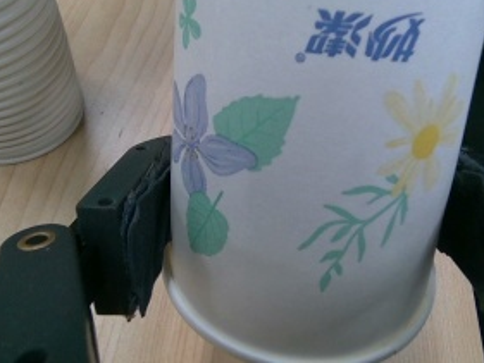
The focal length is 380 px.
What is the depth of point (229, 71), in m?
0.06
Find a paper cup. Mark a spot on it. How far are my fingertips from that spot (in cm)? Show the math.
Where the fingertips would meet: at (293, 181), depth ≈ 11.4 cm
Paper cup: at (329, 38), depth ≈ 5.5 cm
Ahead = object depth − fingertip depth = 5.5 − 11.4 = -5.9 cm
Right of the fingertips ≈ 0.1 cm
Down from the fingertips ≈ -2.5 cm
Straight-line distance = √(ahead² + right² + down²) = √((-5.9)² + 0.1² + (-2.5)²) = 6.4 cm
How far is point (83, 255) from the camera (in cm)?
6.9
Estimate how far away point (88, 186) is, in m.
0.19
